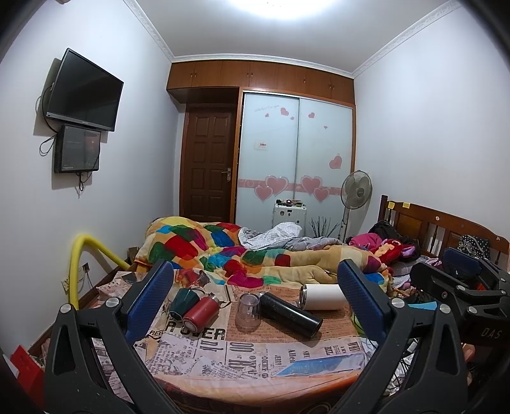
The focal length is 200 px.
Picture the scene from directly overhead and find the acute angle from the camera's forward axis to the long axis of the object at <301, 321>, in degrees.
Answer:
50 degrees
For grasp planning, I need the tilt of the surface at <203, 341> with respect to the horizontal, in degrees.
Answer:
0 degrees
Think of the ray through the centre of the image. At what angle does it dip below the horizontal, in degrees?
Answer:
12 degrees
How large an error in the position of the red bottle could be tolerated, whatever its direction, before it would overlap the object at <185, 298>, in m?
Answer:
0.010 meters
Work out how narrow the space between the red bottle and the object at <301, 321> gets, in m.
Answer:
0.118 meters
